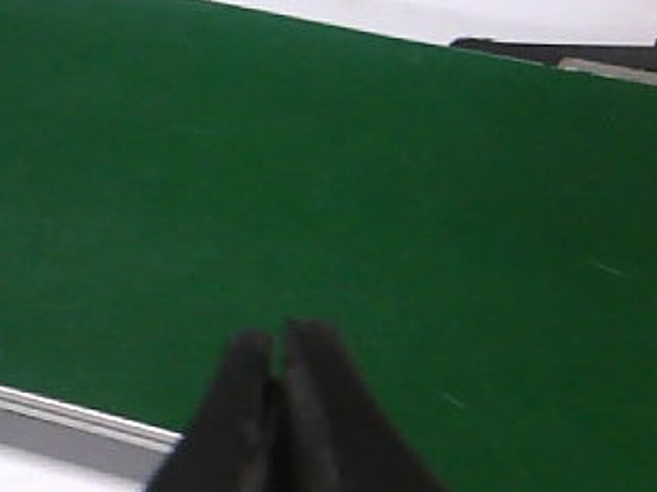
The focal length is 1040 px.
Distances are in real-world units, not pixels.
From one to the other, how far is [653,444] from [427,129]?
11.3 centimetres

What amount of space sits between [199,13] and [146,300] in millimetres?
107

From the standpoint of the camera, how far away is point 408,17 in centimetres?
43.9

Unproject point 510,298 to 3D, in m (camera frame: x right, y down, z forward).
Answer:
(0.053, 0.015, 0.311)

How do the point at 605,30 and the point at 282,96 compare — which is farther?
the point at 605,30

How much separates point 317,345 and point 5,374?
21.4 centimetres

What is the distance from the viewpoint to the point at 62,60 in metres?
0.346

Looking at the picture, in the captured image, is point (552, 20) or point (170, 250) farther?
point (552, 20)

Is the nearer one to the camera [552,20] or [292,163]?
[292,163]

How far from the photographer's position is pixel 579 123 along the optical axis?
0.336m

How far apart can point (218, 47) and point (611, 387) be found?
16.3 centimetres

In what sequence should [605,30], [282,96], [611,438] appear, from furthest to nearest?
1. [605,30]
2. [282,96]
3. [611,438]

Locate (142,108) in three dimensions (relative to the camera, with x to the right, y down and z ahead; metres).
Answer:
(-0.061, -0.045, 0.338)

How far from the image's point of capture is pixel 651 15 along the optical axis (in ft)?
1.448

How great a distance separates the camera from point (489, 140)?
1.092 ft

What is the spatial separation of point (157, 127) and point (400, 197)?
0.082 metres

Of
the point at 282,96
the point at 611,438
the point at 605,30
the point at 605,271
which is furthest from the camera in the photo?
the point at 605,30

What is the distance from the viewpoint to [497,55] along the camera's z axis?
347 millimetres

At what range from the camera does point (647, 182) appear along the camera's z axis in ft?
1.073

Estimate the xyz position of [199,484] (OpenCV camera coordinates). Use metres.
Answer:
(-0.010, 0.018, 0.082)

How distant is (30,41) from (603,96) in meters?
0.193

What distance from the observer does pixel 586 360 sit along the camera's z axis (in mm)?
303

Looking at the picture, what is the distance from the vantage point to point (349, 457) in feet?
0.283
